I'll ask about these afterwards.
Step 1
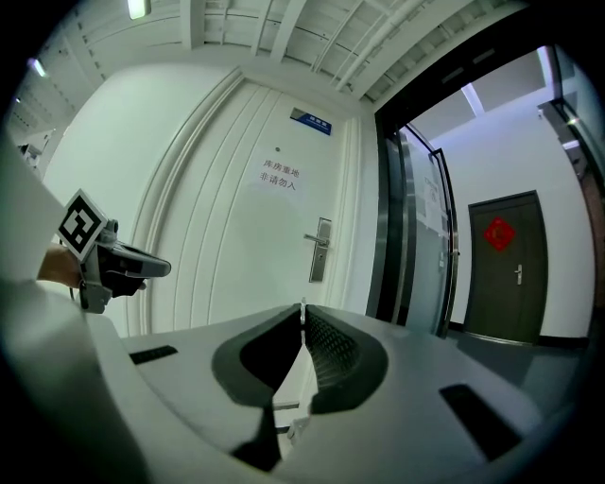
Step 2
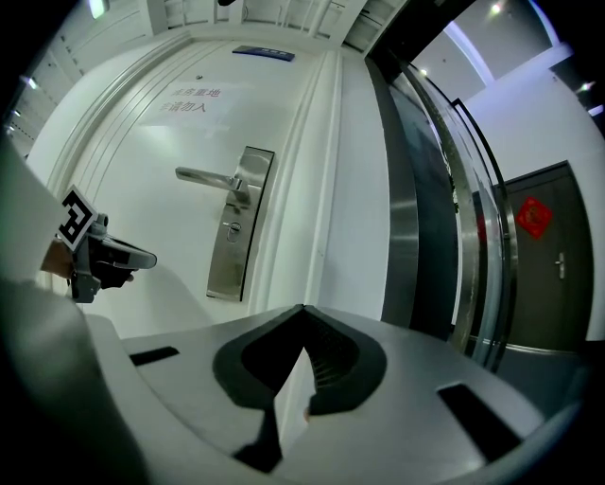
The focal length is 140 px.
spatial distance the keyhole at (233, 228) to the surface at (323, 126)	318 millimeters
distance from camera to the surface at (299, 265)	244 millimeters
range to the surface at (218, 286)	243 millimeters
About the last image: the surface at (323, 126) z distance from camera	297 millimeters
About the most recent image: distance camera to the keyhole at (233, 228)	258 millimeters
